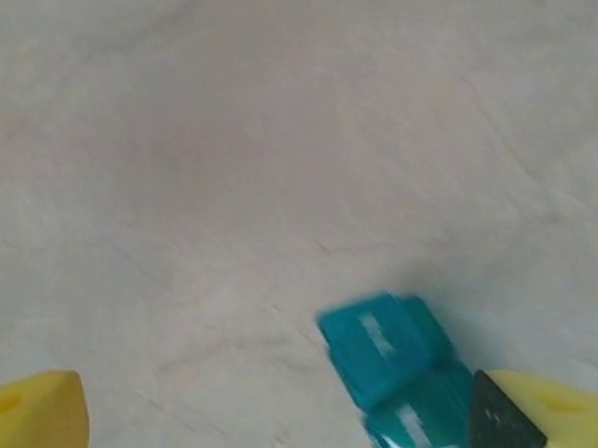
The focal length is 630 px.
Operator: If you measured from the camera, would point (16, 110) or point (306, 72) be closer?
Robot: I'd say point (306, 72).
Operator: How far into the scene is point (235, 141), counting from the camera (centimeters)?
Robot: It's 30.6 centimetres away.
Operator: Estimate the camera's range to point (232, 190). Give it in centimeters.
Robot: Depth: 30.9 centimetres.
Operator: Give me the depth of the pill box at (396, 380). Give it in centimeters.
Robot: Close to 21.1 centimetres.
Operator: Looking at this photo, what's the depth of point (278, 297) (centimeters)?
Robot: Estimated at 29.2 centimetres.
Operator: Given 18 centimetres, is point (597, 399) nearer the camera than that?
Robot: yes
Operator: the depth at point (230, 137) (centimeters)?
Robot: Roughly 30.8 centimetres.
